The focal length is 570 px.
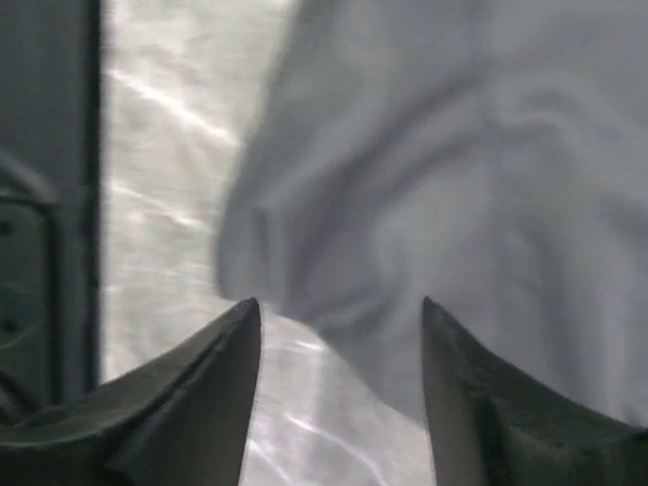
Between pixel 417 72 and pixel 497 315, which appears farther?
pixel 497 315

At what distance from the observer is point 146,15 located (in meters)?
0.199

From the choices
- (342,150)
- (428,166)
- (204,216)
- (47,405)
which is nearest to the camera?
(342,150)

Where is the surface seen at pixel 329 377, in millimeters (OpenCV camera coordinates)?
(3, 55, 232)

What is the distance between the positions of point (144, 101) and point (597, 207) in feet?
0.543

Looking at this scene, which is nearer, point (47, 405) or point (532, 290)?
point (532, 290)

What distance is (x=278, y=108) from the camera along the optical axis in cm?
17.8

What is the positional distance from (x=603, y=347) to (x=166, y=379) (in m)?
0.179

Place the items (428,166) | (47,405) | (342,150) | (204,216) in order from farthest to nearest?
(47,405) → (204,216) → (428,166) → (342,150)

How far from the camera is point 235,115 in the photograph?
0.675 ft

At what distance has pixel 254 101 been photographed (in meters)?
0.203

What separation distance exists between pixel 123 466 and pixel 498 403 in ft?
0.163

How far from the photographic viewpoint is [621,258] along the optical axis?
0.203m

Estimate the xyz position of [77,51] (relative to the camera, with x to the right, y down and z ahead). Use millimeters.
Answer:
(-86, -67, 204)

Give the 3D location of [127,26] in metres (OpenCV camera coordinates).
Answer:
(-0.068, -0.075, 0.201)

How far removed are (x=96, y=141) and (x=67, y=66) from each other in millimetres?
27

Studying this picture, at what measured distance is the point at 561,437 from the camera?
61 mm

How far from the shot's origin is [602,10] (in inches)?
7.13

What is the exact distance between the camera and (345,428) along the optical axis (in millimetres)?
238

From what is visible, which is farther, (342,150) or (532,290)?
(532,290)

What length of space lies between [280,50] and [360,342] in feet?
0.359

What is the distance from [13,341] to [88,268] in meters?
0.043

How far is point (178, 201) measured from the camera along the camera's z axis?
217 millimetres
